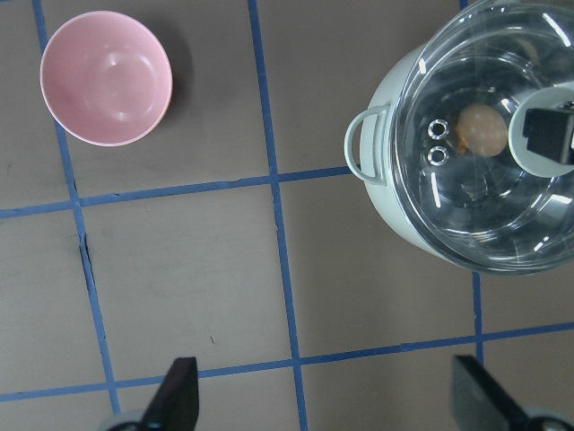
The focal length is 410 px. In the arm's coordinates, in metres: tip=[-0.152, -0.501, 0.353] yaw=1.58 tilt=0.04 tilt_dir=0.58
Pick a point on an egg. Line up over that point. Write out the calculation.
Egg: pixel (481, 127)
Spot straight below the gripper: (293, 223)
Error right in the image: about 0.189 m
Error up in the image: about 0.109 m
Image right, in the arm's axes = (cos(yaw), sin(yaw)) = (cos(1.58), sin(1.58)) = (-0.009, 1.000)
Image up, in the arm's axes = (-sin(yaw), cos(yaw)) = (-1.000, -0.009)
Move = error right * image right + error up * image up = 0.189 * (-0.009, 1.000) + 0.109 * (-1.000, -0.009) = (-0.111, 0.188) m
Goal = tip + move = (-0.152, -0.501) + (-0.111, 0.188) = (-0.263, -0.313) m
Length of the move = sqrt((-0.111)^2 + 0.188^2) = 0.218 m
Lined up to begin with (within 0.02 m)? 0.218 >= 0.02, so no
